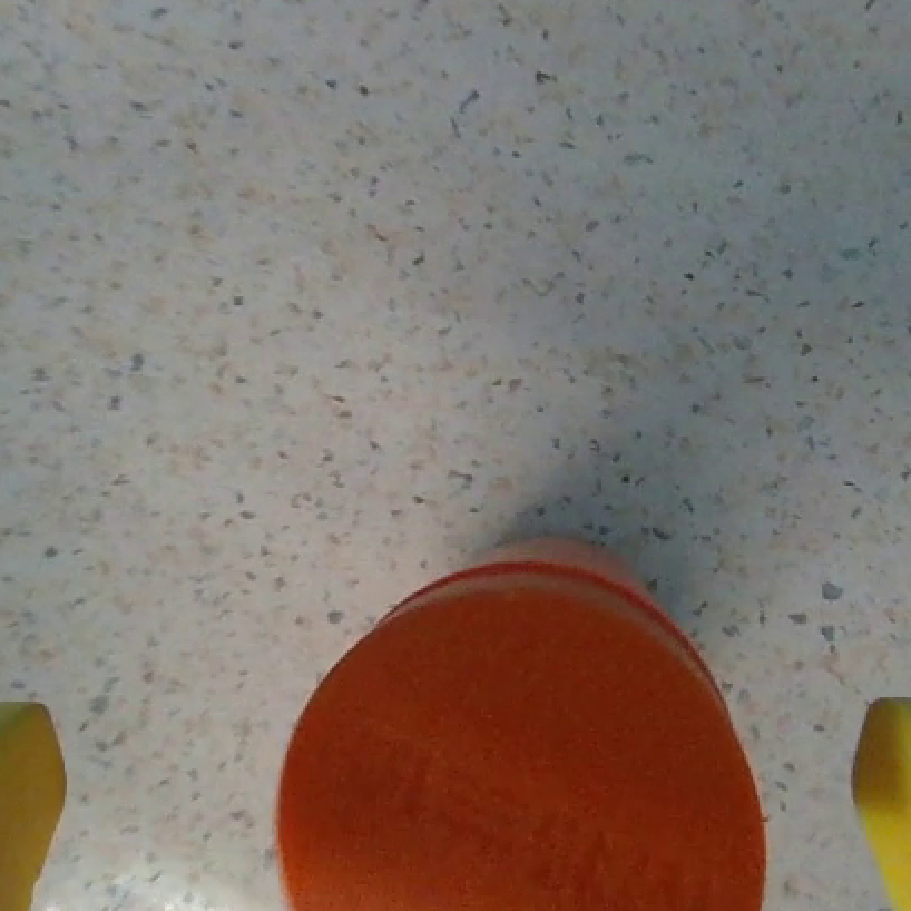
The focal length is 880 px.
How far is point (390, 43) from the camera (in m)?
0.21
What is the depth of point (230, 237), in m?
0.22
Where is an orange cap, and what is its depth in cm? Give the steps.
Pixel: (515, 774)
Endpoints: (292, 743), (738, 743)
Size in pixels = 738 - 292 = 446 px
Physical size ≈ 4.5 cm
Depth = focal length * physical size / size in pixels = 880 * 4.5 / 446 = 8.9 cm
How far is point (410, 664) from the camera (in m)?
0.09
